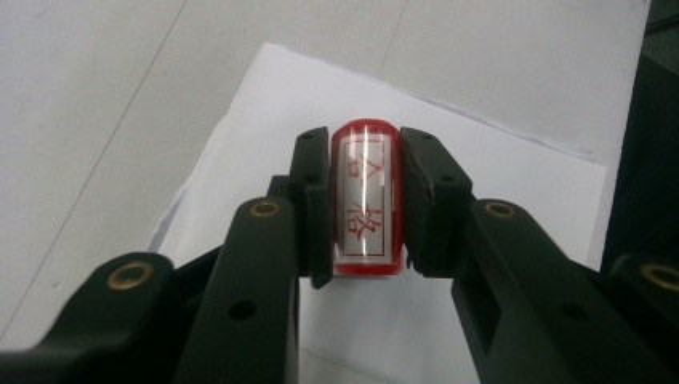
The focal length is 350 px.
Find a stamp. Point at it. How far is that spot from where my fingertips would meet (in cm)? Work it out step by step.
Where the fingertips would meet: at (354, 177), depth: about 10.8 cm
Stamp: at (365, 199), depth: about 10.3 cm
Ahead = object depth - fingertip depth = 10.3 - 10.8 = -0.5 cm
Right of the fingertips: about 0.3 cm
Down from the fingertips: about 0.7 cm
Distance = sqrt(ahead^2 + right^2 + down^2) = sqrt((-0.5)^2 + 0.3^2 + 0.7^2) = 0.9 cm
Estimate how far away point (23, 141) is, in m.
0.136
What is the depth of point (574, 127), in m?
0.149
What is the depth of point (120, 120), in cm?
14.0
